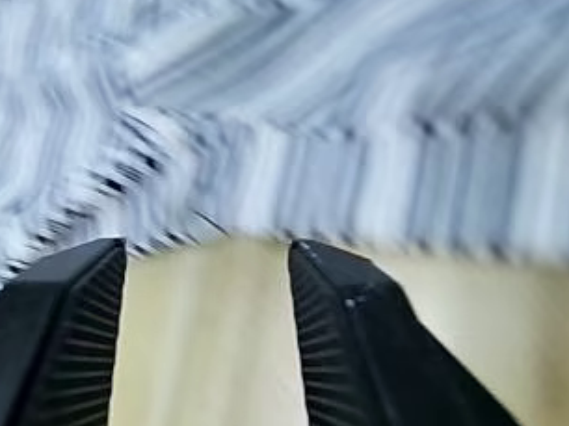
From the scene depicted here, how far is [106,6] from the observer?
249mm

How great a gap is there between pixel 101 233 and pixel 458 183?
122mm

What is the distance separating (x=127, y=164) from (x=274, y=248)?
0.071m

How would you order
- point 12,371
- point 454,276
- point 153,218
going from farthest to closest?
point 153,218, point 454,276, point 12,371

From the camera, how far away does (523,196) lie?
14.1 centimetres

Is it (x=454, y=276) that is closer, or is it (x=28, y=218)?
(x=454, y=276)

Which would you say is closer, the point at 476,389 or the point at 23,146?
the point at 476,389

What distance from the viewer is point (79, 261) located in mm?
80

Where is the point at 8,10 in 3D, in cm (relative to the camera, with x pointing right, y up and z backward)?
(-14.9, 11.0, -29.2)

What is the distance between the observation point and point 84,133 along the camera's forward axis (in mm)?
226

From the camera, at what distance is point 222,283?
0.174 m

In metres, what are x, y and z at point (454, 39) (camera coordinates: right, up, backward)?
(0.045, 0.047, -0.160)

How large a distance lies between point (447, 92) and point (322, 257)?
3.37 inches

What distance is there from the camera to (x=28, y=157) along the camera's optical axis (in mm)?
239

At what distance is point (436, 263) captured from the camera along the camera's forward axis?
0.475 feet

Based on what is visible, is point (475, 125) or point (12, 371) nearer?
point (12, 371)

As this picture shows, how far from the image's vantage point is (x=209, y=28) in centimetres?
20.5

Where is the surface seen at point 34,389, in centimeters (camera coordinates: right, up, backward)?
(-2.7, -1.9, -5.7)

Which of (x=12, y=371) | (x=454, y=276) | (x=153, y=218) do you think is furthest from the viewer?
(x=153, y=218)

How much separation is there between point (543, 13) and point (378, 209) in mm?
64

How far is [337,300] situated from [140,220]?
0.431 ft

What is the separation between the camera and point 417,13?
0.544ft
